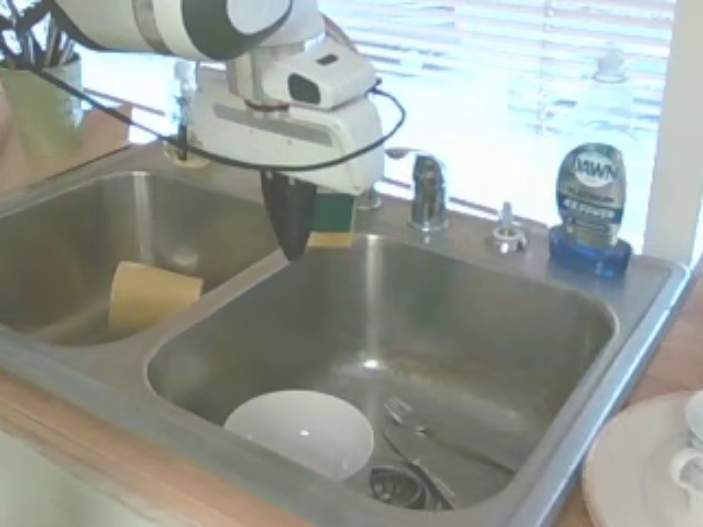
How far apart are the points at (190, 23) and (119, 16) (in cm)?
6.7
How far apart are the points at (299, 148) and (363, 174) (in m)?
0.065
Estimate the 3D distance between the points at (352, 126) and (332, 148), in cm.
2.9
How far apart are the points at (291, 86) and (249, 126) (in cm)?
9.3
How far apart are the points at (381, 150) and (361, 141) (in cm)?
2.8
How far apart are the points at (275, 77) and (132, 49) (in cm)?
11.5
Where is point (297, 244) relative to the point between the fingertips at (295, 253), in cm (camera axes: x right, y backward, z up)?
0.3, 2.0, 0.9
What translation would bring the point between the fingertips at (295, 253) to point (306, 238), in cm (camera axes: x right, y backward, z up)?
1.1, 1.3, 1.5
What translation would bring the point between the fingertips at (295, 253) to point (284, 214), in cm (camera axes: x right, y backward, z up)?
-0.9, 2.6, 3.8
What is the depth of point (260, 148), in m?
0.778
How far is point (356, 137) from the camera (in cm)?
70.2
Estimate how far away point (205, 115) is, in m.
0.812
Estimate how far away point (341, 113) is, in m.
0.698
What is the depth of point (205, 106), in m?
0.806
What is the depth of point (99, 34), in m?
0.660
